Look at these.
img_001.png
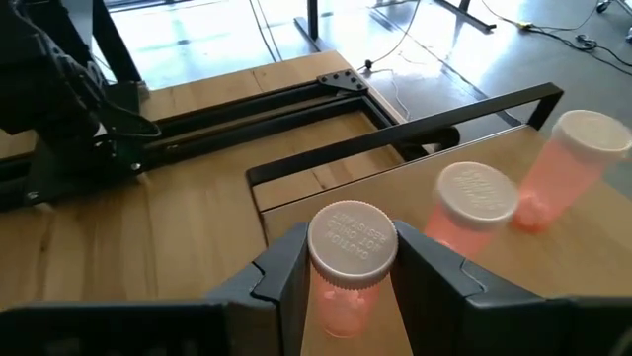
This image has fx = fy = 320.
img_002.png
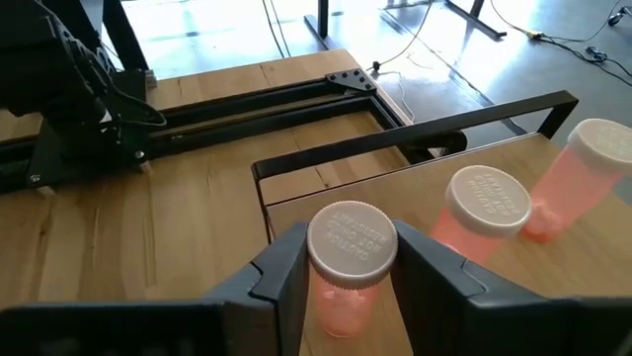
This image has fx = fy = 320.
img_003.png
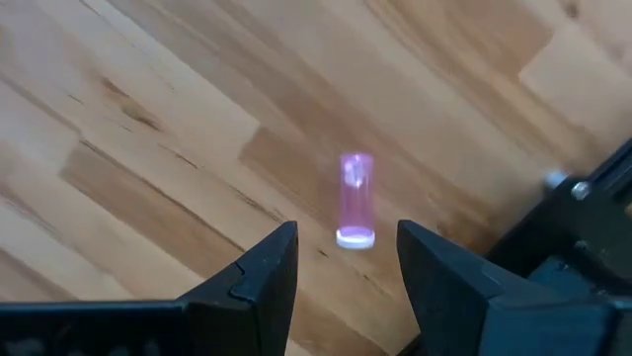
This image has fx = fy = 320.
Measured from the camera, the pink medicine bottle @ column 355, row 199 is 239 mm away.
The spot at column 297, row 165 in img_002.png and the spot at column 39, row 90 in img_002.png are 300 mm apart.
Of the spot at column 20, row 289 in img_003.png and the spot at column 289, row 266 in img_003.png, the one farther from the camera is the spot at column 20, row 289 in img_003.png.
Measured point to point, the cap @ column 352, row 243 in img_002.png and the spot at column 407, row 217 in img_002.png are 91 mm apart.
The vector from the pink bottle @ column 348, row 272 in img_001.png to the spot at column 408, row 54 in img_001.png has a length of 2499 mm.
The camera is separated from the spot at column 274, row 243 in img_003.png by 85 mm.
